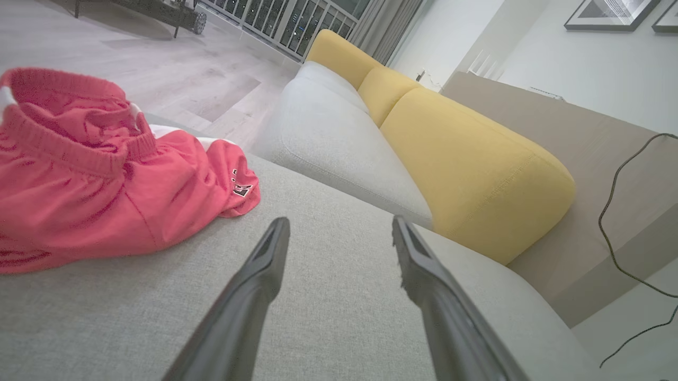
Compute the depth of point (x=311, y=50) in camera coordinates.
A. 4372 mm
B. 7091 mm
C. 2696 mm

C.

If I'm looking through this camera, how far away is point (x=212, y=215)?
A. 109 mm
B. 262 mm
C. 168 mm

B.

If I'm looking through this camera, how far away is point (x=63, y=108)?
A. 184 mm
B. 338 mm

A.

What's the range from the camera to point (x=529, y=52)?
A. 1624 mm
B. 1082 mm

A.

